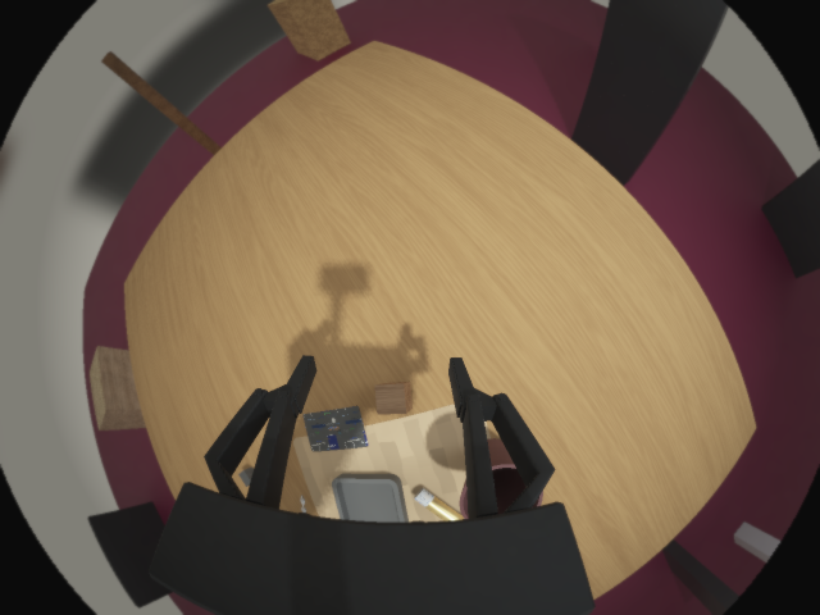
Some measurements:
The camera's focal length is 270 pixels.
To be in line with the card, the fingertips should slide 7.5 centimetres left.
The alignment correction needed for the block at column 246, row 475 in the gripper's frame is 23.2 centimetres left and 26.6 centimetres down.
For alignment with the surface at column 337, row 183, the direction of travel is left.
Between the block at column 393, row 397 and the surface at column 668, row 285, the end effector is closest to the block at column 393, row 397.
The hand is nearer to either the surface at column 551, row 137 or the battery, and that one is the battery.
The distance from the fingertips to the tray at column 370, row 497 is 24.4 centimetres.
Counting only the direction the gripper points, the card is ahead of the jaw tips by 8.2 centimetres.
